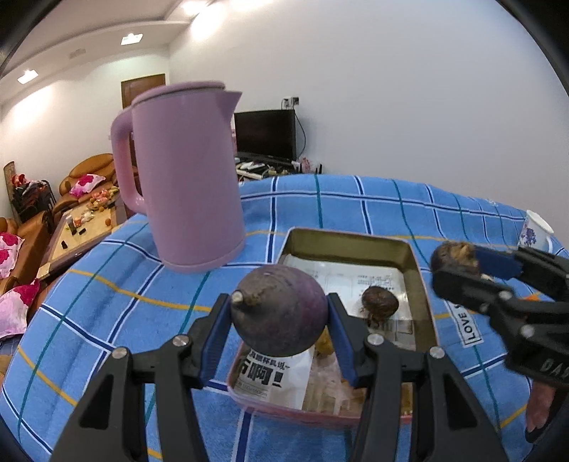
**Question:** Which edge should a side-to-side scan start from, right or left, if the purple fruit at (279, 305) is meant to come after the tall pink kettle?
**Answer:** left

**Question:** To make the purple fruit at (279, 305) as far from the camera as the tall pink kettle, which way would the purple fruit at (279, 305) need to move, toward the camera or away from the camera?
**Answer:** away from the camera

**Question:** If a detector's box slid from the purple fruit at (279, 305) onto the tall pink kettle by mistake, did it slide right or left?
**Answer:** left

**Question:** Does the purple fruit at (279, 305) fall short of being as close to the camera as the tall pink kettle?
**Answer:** no

